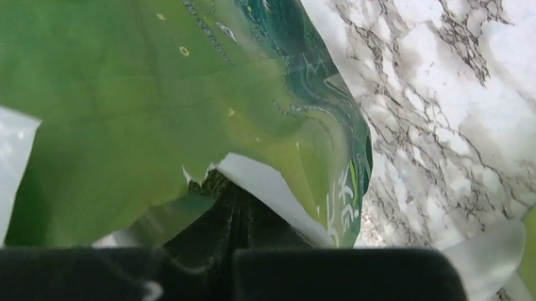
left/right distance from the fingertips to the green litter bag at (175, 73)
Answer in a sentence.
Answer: The side offset from the fingertips to the green litter bag at (175, 73) works out to 1.9cm left.
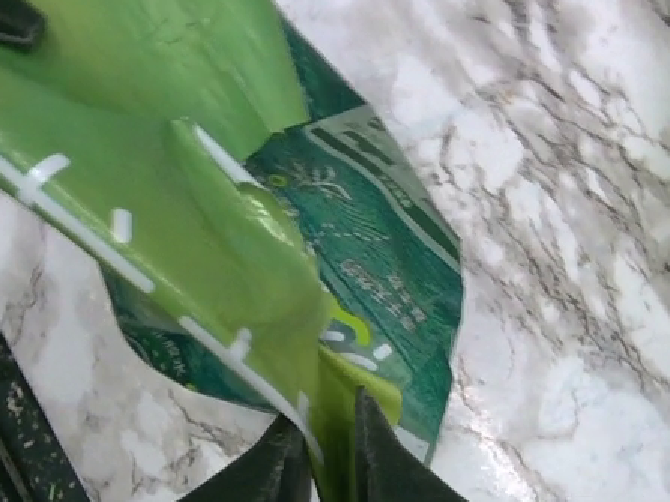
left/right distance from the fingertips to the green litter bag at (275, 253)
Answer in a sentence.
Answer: The side offset from the fingertips to the green litter bag at (275, 253) works out to 1.1cm left.
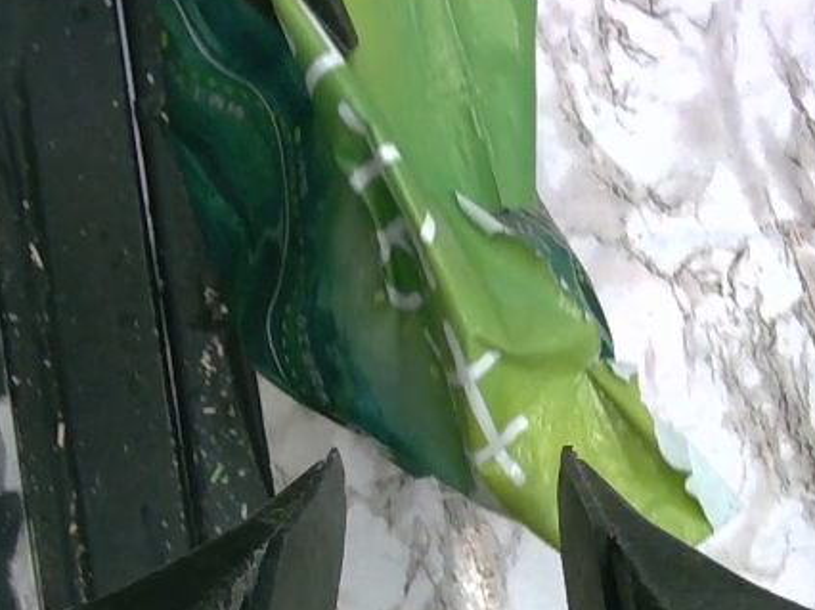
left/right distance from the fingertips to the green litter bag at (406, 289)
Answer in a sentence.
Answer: The side offset from the fingertips to the green litter bag at (406, 289) works out to 1.1cm left.
